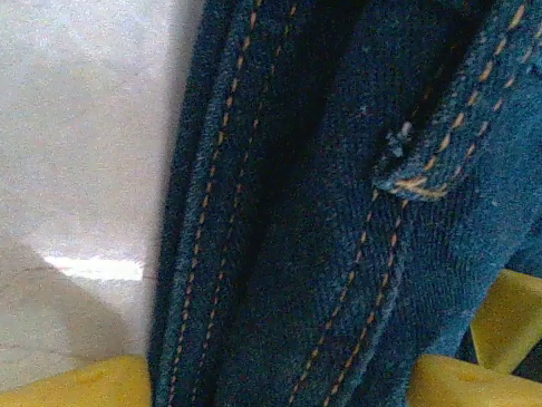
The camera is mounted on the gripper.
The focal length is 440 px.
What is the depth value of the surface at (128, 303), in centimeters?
Estimated at 8.9 cm.
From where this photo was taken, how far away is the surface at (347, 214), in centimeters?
I'd estimate 7.8 cm.
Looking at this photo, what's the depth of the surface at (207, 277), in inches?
It's about 3.5 in away.
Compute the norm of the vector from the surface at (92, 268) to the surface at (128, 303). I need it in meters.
It's about 0.013 m.
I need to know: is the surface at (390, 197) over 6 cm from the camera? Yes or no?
Yes
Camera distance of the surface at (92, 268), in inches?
I'd say 3.2 in.
